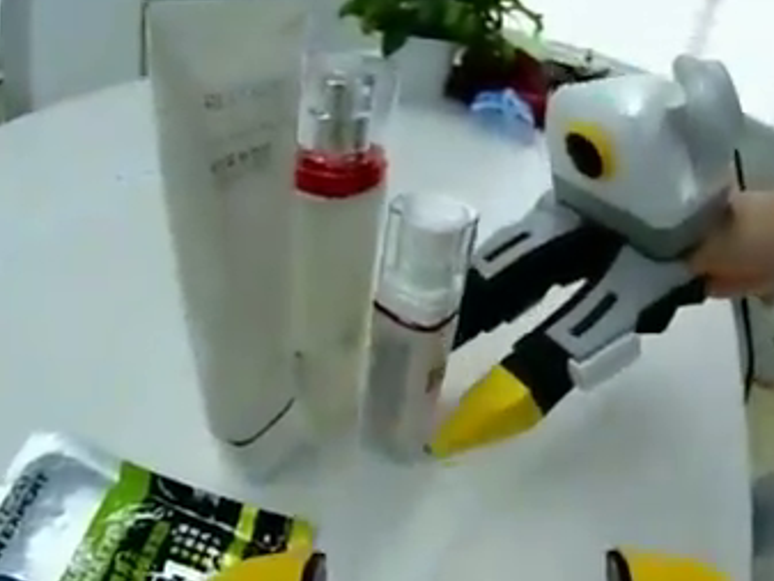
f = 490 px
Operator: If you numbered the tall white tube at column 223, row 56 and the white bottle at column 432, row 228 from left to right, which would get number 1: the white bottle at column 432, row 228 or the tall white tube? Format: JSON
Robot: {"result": "the tall white tube"}
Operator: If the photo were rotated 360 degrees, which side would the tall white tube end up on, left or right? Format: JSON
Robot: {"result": "left"}
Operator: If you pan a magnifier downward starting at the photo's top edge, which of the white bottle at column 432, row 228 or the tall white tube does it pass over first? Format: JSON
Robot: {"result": "the tall white tube"}
